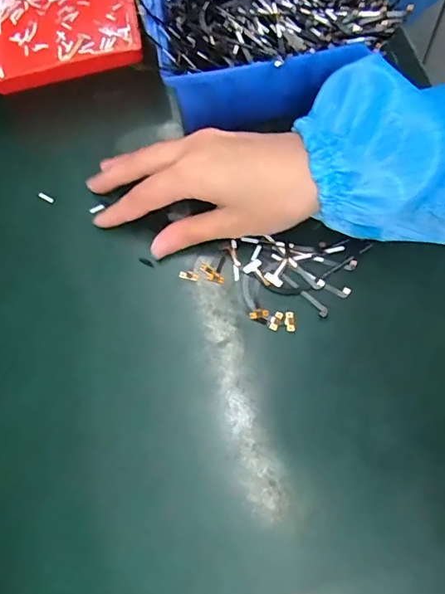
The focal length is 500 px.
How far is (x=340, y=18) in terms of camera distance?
286 mm

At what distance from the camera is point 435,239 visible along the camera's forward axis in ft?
0.949

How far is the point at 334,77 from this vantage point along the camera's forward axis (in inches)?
10.08

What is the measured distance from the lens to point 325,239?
294mm

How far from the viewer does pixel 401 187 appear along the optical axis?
24.3 cm

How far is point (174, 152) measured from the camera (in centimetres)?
27.6

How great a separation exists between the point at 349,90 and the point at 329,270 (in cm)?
10.4

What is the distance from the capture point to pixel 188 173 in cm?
26.4

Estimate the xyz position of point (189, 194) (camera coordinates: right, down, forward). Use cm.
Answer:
(-1.8, -5.7, 27.1)

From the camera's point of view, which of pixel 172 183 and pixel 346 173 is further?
pixel 172 183

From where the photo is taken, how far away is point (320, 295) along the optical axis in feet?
0.960

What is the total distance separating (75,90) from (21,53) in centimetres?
5.5

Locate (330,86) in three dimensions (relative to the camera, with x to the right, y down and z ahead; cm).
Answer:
(5.9, -11.4, 25.6)

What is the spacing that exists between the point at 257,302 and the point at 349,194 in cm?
8.4

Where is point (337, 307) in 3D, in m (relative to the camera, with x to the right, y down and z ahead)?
(0.067, 0.005, 0.291)

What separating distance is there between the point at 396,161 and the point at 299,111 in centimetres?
9.7

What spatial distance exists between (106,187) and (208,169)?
85 mm

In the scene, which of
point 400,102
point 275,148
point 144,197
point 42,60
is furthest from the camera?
point 42,60

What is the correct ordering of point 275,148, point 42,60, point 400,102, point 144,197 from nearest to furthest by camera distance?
point 400,102, point 275,148, point 144,197, point 42,60

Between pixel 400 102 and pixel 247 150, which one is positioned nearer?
pixel 400 102

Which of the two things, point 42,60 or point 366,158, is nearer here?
point 366,158

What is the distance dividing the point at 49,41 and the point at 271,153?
0.223 metres

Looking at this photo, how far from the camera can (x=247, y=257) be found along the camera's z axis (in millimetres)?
307
